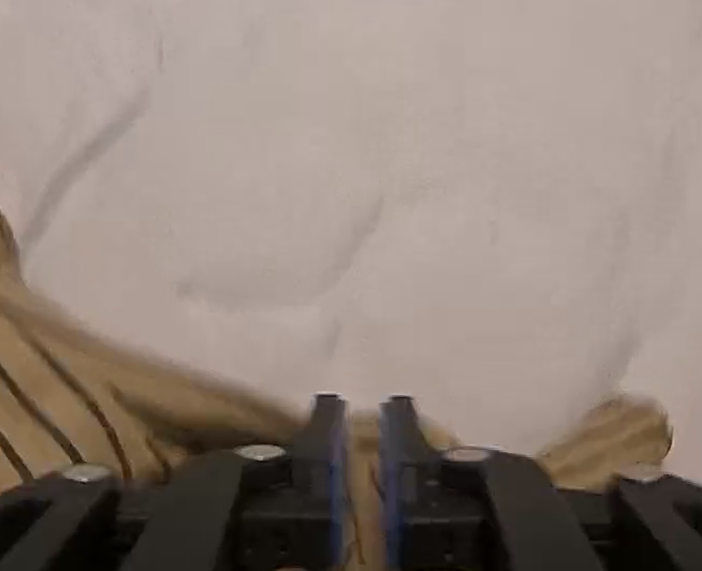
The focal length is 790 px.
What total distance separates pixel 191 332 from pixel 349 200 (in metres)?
0.098

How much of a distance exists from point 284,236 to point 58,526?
282mm

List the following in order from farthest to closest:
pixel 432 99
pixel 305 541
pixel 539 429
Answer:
pixel 432 99 > pixel 539 429 > pixel 305 541

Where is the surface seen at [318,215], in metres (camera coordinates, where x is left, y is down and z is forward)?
(0.015, -0.032, 0.363)

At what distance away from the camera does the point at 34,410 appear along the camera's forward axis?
173mm

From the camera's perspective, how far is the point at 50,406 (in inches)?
6.85

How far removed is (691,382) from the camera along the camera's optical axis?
33.4cm

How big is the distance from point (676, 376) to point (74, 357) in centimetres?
26.0

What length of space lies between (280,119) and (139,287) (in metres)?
0.116

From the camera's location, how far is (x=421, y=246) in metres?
0.360

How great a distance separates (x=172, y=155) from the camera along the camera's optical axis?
1.226ft

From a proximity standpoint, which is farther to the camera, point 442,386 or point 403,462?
point 442,386

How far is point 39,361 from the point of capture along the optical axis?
17.8 cm

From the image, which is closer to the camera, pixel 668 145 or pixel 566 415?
pixel 566 415

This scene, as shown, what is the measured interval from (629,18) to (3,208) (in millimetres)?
385

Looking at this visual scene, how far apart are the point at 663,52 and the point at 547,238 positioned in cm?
18.2

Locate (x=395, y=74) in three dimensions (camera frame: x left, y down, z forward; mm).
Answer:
(-24, -112, 418)

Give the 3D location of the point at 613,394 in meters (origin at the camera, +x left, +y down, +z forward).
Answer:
(-0.111, 0.047, 0.327)

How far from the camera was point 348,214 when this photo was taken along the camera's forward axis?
0.365 meters

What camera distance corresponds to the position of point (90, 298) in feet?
1.075

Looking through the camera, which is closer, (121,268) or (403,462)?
(403,462)

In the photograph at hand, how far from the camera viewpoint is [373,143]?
1.280ft

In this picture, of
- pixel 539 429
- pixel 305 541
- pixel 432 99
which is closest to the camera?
pixel 305 541
